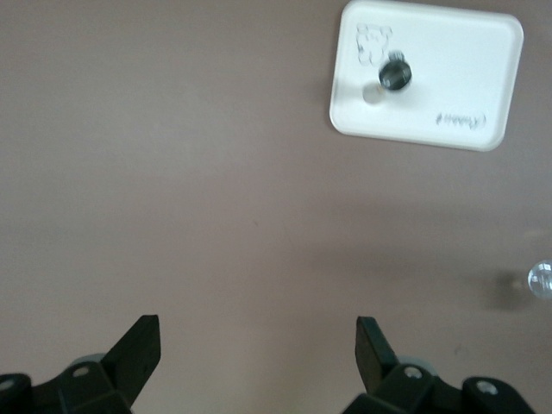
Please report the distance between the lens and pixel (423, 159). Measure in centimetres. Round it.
Somewhere near 60 cm.
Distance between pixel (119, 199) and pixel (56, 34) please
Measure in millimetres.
Best guess: 303 mm.
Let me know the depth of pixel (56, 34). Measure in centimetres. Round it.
Roughly 57 cm from the viewpoint.
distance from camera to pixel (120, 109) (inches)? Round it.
23 in or so.
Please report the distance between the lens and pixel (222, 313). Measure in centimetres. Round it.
64 cm.
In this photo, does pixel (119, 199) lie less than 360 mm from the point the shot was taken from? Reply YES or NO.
NO
